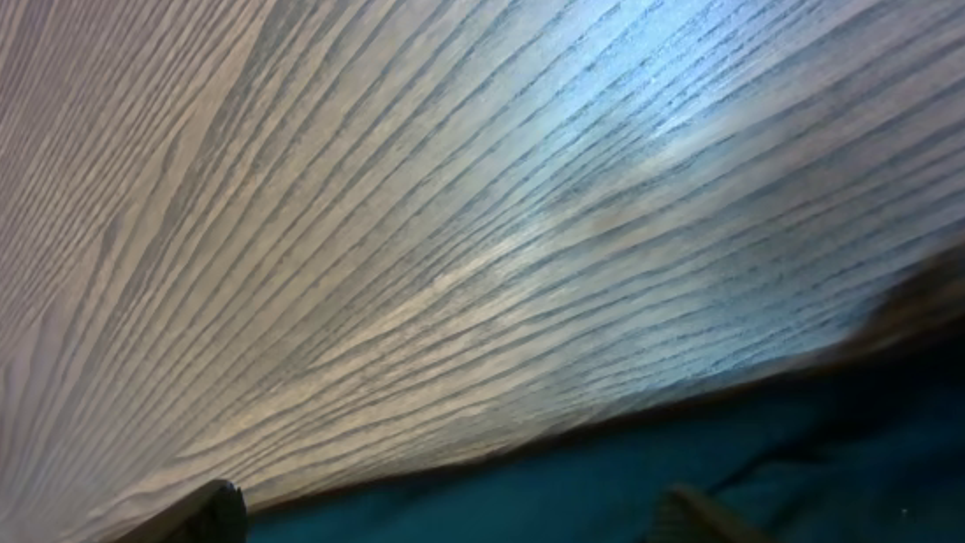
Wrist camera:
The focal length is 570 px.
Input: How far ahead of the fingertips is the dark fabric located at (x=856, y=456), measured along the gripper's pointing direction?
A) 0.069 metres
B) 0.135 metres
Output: A) 0.069 metres
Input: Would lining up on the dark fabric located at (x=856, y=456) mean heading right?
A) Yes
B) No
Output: A) Yes
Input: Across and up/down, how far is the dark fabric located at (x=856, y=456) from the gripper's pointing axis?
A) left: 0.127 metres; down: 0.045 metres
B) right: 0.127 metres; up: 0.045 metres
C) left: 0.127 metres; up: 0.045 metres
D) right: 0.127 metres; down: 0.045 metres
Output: D) right: 0.127 metres; down: 0.045 metres
